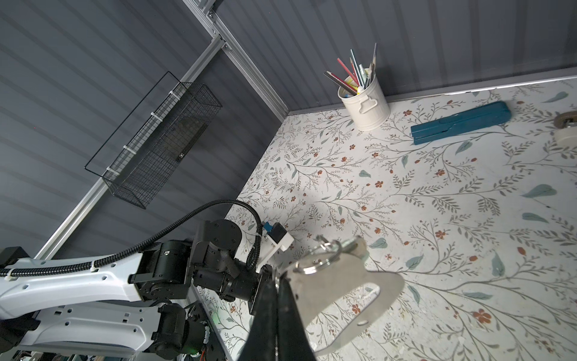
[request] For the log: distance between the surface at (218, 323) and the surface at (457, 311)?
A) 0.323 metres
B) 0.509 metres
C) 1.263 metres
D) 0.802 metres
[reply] B) 0.509 metres
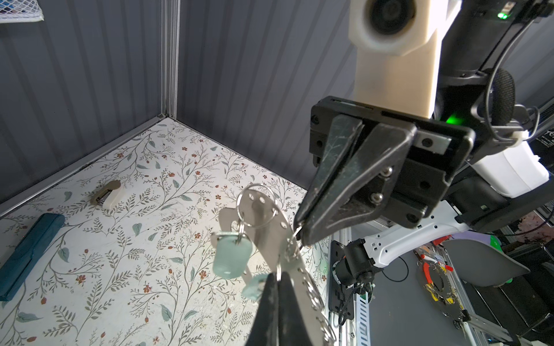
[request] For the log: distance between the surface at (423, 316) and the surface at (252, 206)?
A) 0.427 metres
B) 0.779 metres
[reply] B) 0.779 metres
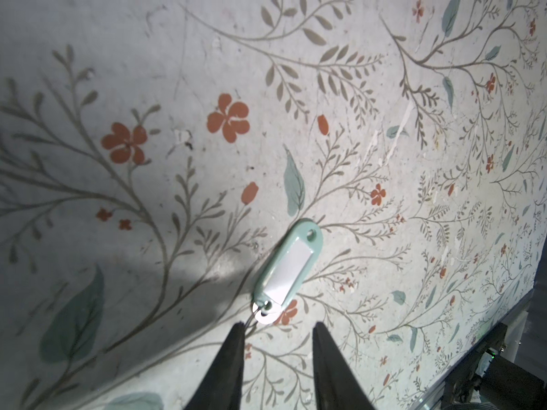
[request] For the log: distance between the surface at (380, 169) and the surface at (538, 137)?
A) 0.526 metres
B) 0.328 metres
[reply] B) 0.328 metres
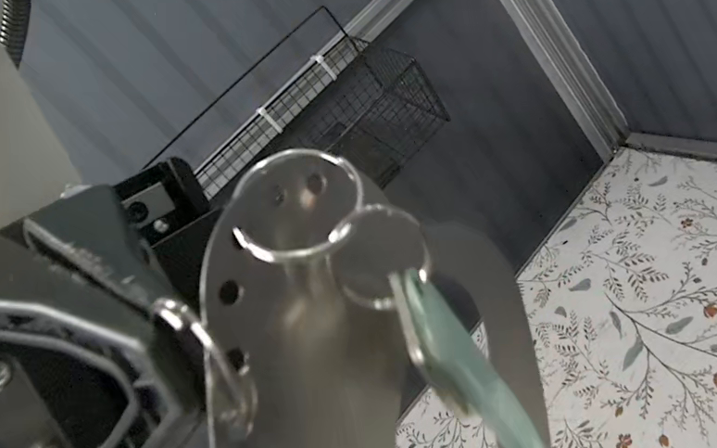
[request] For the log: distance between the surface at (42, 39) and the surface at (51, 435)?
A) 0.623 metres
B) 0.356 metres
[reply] A) 0.623 metres
